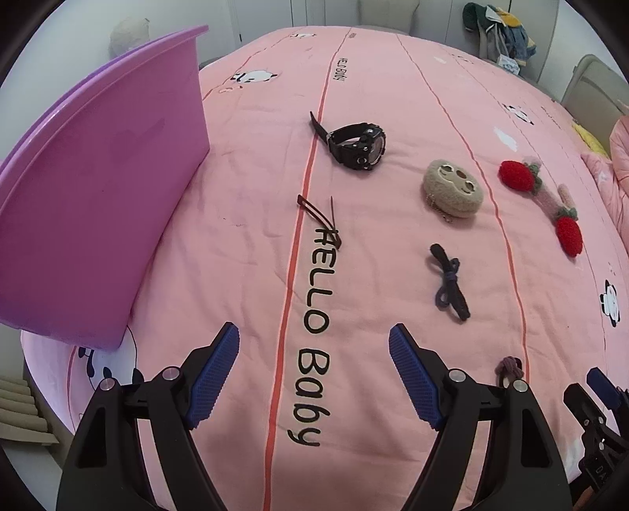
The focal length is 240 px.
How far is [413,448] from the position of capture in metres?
0.14

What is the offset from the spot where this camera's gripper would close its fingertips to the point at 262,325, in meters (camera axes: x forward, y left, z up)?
(0.062, 0.044, -0.017)

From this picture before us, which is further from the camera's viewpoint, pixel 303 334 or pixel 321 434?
pixel 303 334

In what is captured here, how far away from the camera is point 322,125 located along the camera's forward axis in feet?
1.03

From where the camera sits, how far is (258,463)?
0.445 ft

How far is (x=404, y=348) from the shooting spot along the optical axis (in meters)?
0.10

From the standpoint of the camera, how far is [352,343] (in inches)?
7.34

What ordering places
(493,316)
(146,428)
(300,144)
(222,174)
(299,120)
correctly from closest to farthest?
(146,428)
(493,316)
(222,174)
(300,144)
(299,120)

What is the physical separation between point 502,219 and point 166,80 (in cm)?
41.0

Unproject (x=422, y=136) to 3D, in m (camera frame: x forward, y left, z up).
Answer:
(0.313, -0.168, 0.198)

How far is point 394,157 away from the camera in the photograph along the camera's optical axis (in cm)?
28.8

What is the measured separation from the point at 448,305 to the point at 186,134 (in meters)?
0.33

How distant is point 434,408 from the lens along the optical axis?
0.204 ft

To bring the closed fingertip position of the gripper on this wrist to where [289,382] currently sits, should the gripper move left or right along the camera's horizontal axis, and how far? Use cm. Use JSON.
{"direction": "left", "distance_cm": 2.0}

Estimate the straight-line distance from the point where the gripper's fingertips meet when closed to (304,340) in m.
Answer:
0.07

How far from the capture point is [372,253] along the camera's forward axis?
0.22m

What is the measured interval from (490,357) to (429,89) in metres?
0.56

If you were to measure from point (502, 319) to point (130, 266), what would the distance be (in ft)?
1.21

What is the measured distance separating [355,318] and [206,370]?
139 millimetres

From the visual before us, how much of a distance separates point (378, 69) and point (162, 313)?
0.68m

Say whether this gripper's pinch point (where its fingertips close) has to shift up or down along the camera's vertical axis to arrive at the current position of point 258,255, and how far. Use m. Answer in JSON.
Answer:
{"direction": "up", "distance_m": 0.042}

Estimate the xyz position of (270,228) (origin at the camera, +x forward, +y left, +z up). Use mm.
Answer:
(235, 44, 34)

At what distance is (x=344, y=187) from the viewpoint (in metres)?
0.26

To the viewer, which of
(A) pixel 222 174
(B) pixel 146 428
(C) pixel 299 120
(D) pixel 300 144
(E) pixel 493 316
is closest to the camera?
(B) pixel 146 428

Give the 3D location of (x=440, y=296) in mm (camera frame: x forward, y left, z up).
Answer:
(199, -115, -31)

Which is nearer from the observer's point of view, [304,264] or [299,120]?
[304,264]

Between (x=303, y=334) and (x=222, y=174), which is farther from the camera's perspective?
(x=222, y=174)
